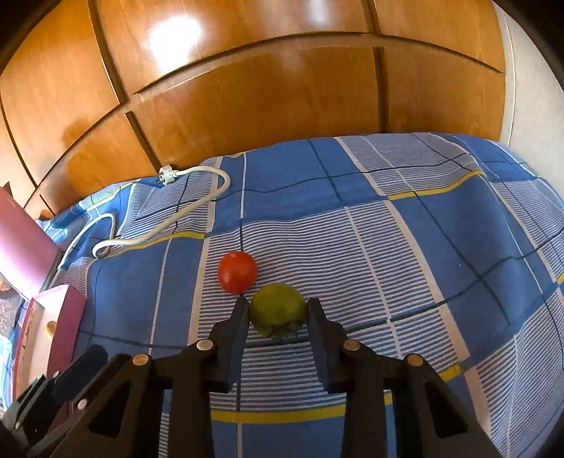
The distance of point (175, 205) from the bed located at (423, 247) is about 9.9 inches.
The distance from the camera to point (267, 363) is 4.6 inches.
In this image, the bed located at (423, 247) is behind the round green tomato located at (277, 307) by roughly 1.1 inches.
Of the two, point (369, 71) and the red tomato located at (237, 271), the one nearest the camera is the red tomato located at (237, 271).
